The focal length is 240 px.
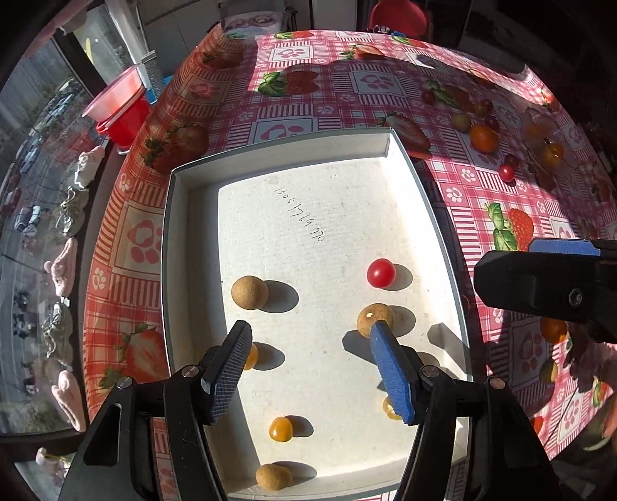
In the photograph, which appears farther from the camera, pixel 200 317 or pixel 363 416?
pixel 200 317

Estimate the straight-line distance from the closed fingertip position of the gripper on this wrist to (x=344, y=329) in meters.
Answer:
0.050

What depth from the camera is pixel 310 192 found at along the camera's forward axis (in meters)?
0.203

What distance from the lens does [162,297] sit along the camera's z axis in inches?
5.92

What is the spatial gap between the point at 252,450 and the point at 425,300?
18.8 centimetres

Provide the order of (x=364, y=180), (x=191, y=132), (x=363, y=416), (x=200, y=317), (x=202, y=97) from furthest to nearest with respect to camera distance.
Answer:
1. (x=202, y=97)
2. (x=191, y=132)
3. (x=364, y=180)
4. (x=200, y=317)
5. (x=363, y=416)

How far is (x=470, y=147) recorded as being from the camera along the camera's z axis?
0.222 metres

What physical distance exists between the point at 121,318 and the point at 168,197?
4.54 inches

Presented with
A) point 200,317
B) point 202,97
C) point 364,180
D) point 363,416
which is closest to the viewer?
point 363,416

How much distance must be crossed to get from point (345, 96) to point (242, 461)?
0.408 m

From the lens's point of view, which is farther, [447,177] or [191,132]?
[191,132]

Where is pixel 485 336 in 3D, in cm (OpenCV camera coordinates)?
(15.6, 6.6, 16.4)

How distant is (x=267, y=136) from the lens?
233 mm

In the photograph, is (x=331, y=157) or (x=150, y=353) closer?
(x=150, y=353)

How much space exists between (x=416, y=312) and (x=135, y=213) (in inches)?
10.61

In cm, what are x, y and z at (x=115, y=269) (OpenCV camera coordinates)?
(-17.3, 0.6, 15.9)

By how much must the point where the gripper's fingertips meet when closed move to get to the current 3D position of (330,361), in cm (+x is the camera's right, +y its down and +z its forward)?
(1.4, 3.8, 3.4)

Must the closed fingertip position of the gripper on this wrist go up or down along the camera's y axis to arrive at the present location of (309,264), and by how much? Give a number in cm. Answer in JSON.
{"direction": "up", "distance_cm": 3.3}

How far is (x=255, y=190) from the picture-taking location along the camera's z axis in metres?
0.206

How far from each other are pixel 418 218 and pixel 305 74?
0.902 ft

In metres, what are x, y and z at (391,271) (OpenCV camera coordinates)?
(0.058, 0.006, 0.165)

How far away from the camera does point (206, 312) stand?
0.178 m

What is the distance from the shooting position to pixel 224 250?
0.629ft

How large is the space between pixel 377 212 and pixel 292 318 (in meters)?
0.112

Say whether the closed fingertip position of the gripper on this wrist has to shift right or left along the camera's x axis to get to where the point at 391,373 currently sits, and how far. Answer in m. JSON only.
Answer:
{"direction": "right", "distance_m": 0.032}

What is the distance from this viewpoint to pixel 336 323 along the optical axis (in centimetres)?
17.2

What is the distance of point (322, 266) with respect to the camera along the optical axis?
18.5cm
